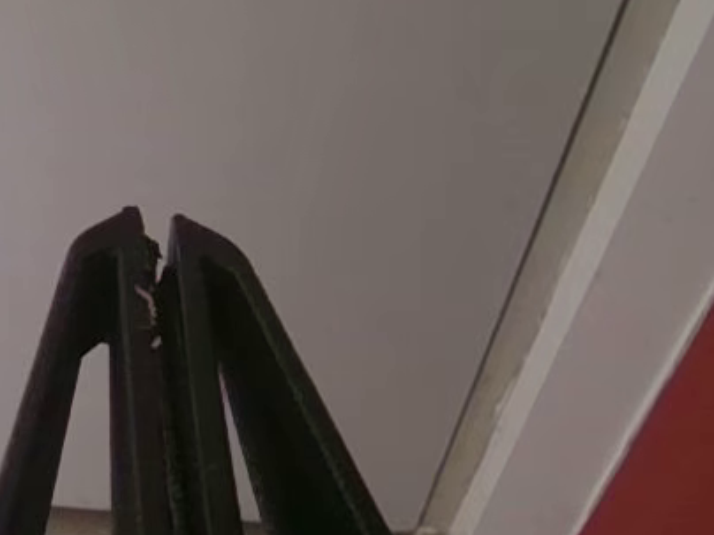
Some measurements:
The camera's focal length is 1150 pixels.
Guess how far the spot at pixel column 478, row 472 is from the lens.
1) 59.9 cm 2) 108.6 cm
2) 108.6 cm
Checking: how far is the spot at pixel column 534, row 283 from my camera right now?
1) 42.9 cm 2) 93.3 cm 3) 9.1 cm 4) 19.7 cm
2) 93.3 cm
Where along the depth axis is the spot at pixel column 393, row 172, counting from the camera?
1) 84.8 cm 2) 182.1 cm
1) 84.8 cm
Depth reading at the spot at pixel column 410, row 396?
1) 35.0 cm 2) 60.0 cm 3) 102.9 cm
3) 102.9 cm
